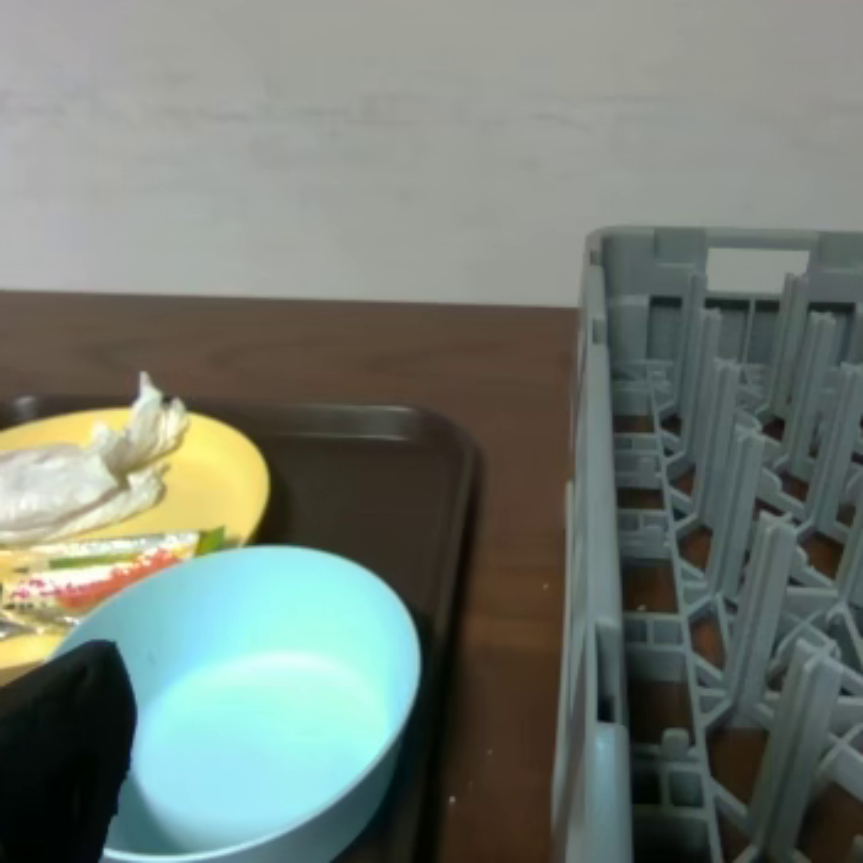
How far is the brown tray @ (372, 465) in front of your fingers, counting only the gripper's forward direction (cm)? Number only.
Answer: 30
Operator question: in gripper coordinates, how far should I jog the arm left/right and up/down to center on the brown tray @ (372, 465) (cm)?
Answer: left by 7, down by 13
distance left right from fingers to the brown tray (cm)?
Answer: left by 7
